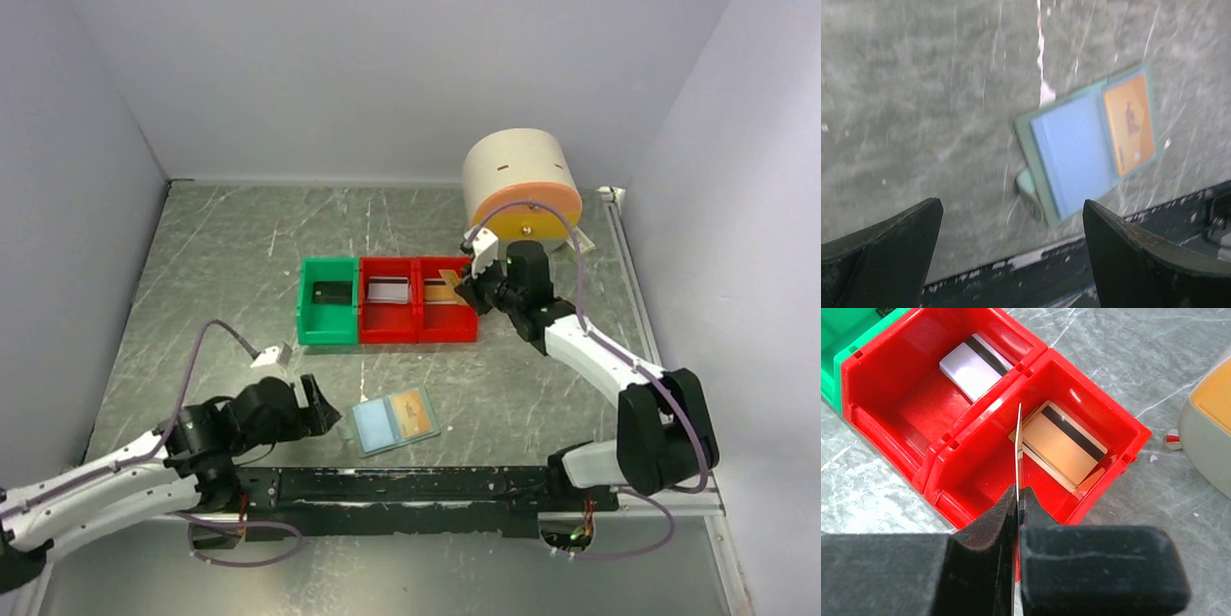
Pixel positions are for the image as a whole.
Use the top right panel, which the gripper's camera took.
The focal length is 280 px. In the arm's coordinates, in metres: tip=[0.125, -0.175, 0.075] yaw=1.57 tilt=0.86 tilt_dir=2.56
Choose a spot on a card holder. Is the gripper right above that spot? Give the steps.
Card holder: pixel (1080, 148)
Where the gripper would land: (975, 182)
Offset right in the image ≈ 0.094 m
Offset up in the image ≈ 0.021 m
Image right, in the arm's axes = (cos(yaw), sin(yaw)) = (cos(1.57), sin(1.57)) = (0.001, 1.000)
Image up, in the arm's axes = (-sin(yaw), cos(yaw)) = (-1.000, 0.001)
Move = offset right × image right + offset up × image up = 0.094 × (0.001, 1.000) + 0.021 × (-1.000, 0.001) = (-0.021, 0.094) m
New position = tip + move = (0.125, -0.175) + (-0.021, 0.094) = (0.104, -0.081) m
Distance to move = √((-0.021)² + 0.094²) = 0.096 m
Lined up (within 0.02 m)? 0.096 ≥ 0.02, so no
